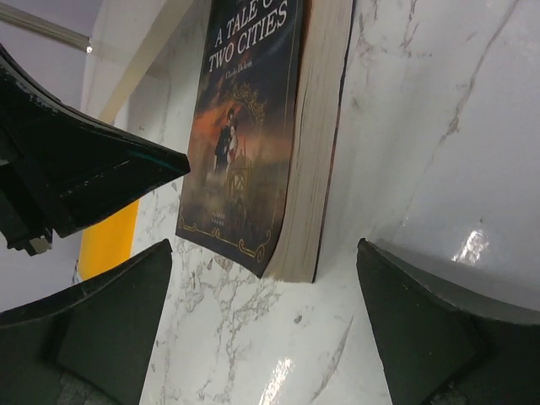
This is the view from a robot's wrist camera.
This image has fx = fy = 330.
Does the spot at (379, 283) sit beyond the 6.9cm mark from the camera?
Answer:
yep
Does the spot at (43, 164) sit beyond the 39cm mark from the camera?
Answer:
nope
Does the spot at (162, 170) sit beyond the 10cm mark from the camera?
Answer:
yep
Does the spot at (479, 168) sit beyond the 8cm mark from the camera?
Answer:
yep
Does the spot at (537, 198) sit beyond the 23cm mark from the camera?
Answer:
nope
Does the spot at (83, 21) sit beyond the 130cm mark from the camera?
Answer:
nope
